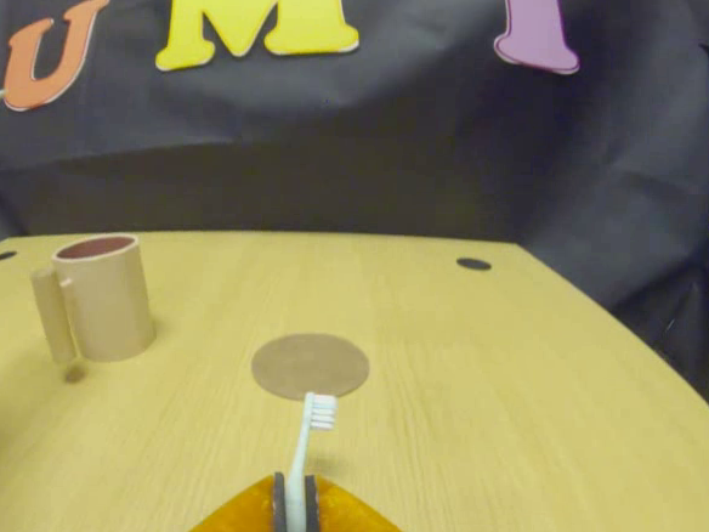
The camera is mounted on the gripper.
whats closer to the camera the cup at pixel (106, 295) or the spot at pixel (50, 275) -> spot at pixel (50, 275)
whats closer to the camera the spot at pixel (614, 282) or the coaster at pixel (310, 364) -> coaster at pixel (310, 364)
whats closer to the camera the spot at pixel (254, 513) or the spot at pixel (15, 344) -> spot at pixel (254, 513)
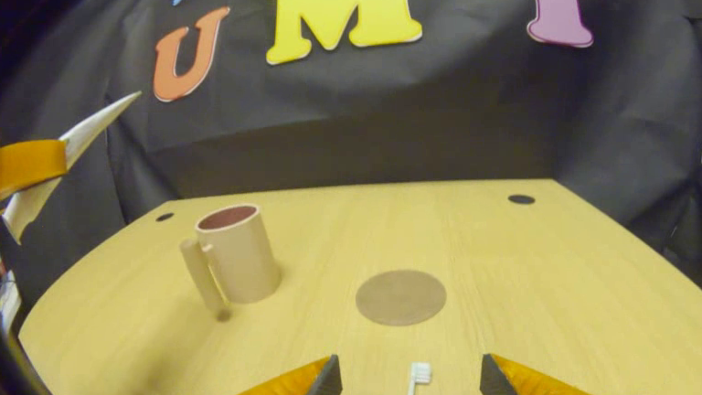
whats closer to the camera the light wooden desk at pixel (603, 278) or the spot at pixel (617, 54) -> light wooden desk at pixel (603, 278)
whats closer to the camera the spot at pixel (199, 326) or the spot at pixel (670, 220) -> spot at pixel (199, 326)
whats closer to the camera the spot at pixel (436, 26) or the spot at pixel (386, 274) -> spot at pixel (386, 274)
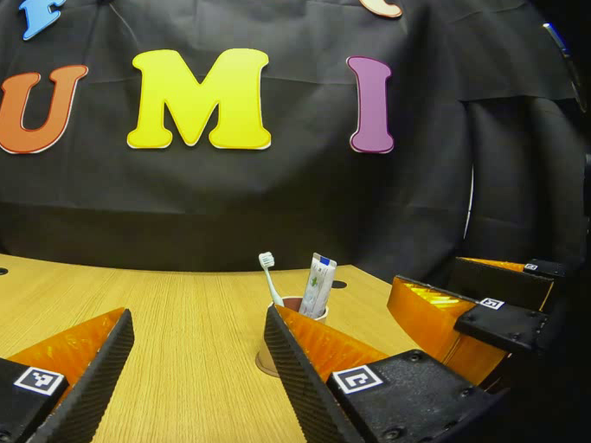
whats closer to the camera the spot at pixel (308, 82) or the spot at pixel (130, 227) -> spot at pixel (130, 227)
